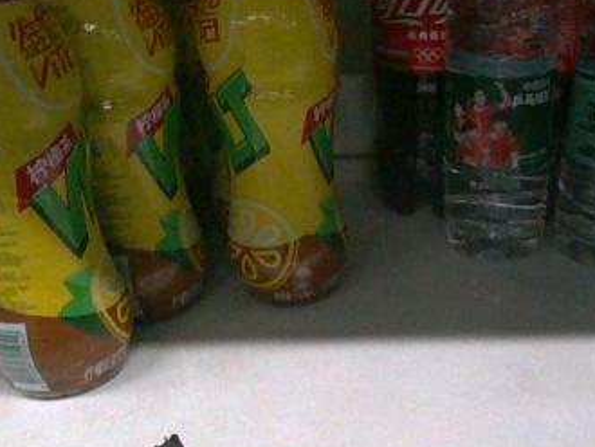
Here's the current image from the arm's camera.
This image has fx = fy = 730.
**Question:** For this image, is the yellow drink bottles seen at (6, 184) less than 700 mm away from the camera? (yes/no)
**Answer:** Yes

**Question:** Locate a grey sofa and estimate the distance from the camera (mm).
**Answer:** I can't answer that: there isn't a grey sofa in the photo.

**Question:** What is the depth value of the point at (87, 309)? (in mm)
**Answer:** About 335 mm

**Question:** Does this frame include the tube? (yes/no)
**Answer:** No

